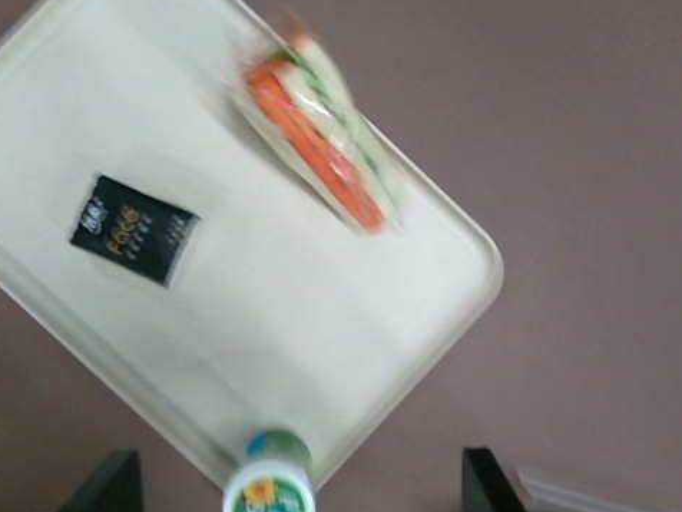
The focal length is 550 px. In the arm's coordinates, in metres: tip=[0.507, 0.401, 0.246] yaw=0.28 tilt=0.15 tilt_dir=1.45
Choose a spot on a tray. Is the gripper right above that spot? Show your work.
Tray: pixel (295, 321)
Where the gripper would land: (311, 340)
Gap right in the picture ≈ -0.012 m
Gap up in the picture ≈ 0.013 m
Picture right, in the arm's axes = (cos(yaw), sin(yaw)) = (cos(0.28), sin(0.28)) = (0.961, 0.276)
Picture up, in the arm's axes = (-sin(yaw), cos(yaw)) = (-0.276, 0.961)
Move = gap right × picture right + gap up × picture up = -0.012 × (0.961, 0.276) + 0.013 × (-0.276, 0.961) = (-0.015, 0.009) m
Target = tip + move = (0.507, 0.401) + (-0.015, 0.009) = (0.492, 0.410) m
Length of the move = √((-0.015)² + 0.009²) = 0.017 m
Lined up (within 0.02 m)? 0.017 < 0.02, so yes
